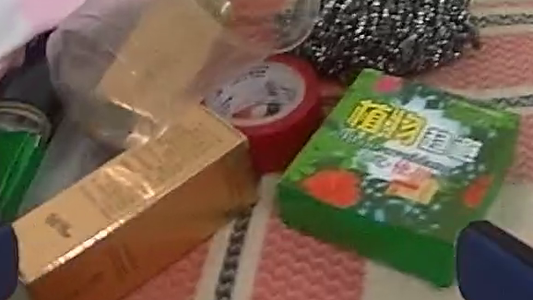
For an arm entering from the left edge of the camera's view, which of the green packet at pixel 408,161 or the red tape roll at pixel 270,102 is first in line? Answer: the red tape roll
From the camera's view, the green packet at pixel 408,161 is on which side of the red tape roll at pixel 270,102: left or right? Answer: right
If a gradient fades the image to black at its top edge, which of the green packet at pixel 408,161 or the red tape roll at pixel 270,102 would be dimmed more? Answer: the red tape roll
